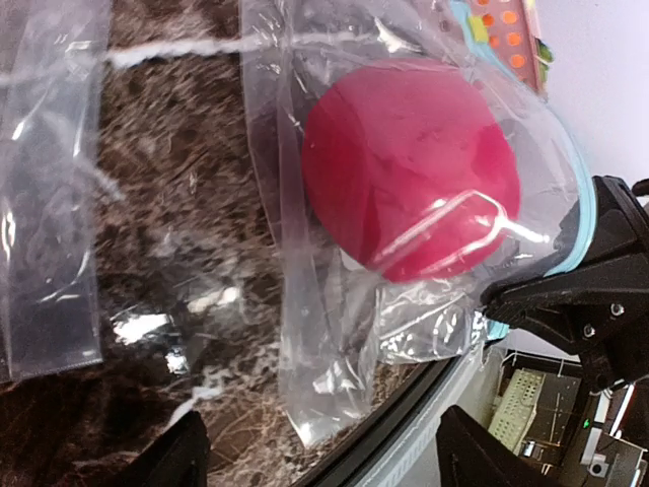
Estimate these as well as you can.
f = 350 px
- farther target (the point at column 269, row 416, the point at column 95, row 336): point at column 269, row 416
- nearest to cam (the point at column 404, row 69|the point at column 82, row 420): point at column 82, row 420
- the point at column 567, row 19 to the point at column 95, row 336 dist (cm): 93
